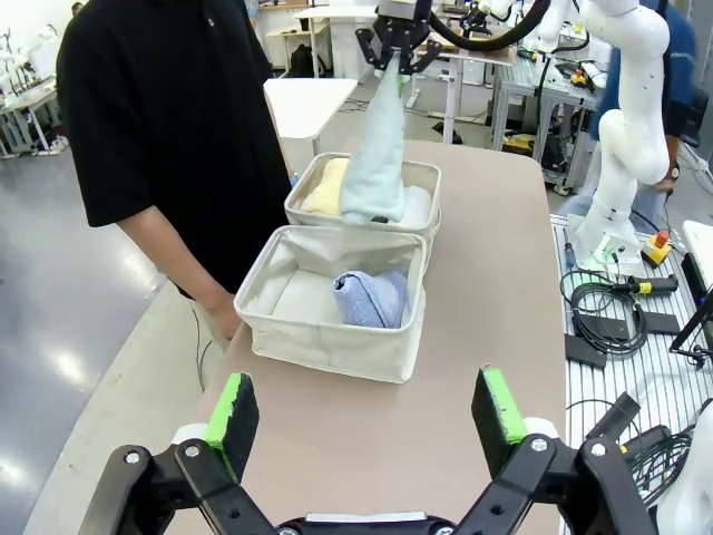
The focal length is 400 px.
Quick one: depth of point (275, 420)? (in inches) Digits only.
23
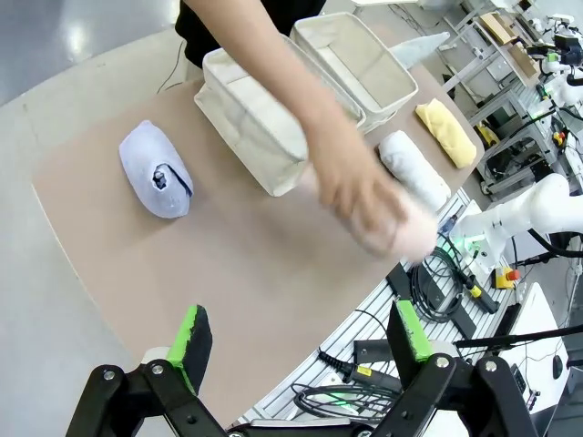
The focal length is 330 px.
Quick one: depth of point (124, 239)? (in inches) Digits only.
20
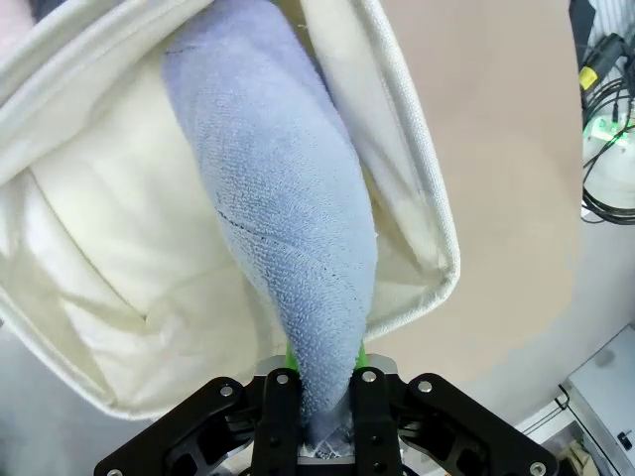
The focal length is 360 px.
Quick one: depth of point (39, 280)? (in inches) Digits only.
9
